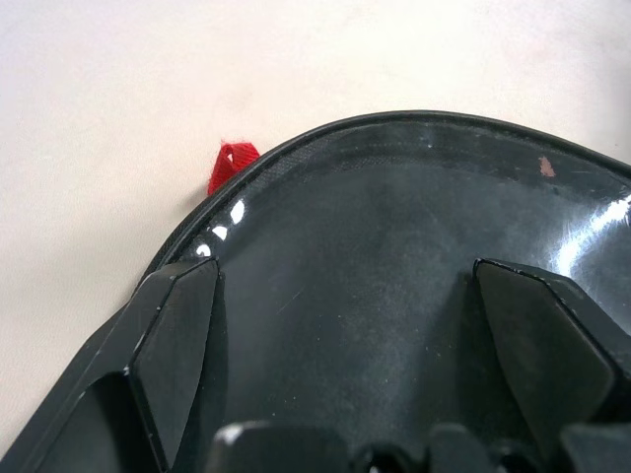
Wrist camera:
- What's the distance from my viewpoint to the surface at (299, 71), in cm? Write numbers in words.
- seventeen centimetres
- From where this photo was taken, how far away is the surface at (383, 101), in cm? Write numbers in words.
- seventeen centimetres
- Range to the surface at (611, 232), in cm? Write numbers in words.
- twelve centimetres
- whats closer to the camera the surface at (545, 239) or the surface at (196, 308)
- the surface at (196, 308)
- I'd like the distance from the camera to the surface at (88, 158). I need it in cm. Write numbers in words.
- fourteen centimetres
